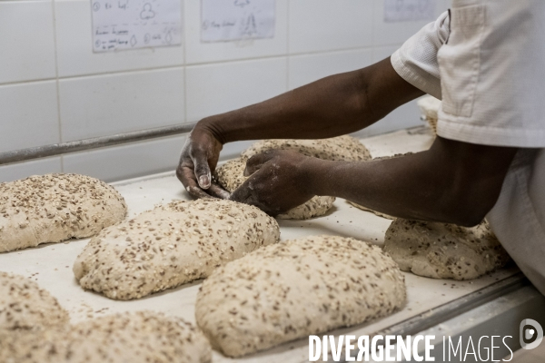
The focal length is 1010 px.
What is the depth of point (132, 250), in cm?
151.0
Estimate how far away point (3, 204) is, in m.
1.654
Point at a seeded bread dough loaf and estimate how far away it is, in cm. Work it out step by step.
Position in the image: (297, 292)
Endpoints: (195, 316), (399, 270)
Span in pixels = √((399 - 195)² + (316 - 270)²) = 209 px
True span ≈ 29.0 cm
Depth = focal length · true span / span in pixels = 1010 · 29.0 / 209 = 140.1 cm
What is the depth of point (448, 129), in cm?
142.3
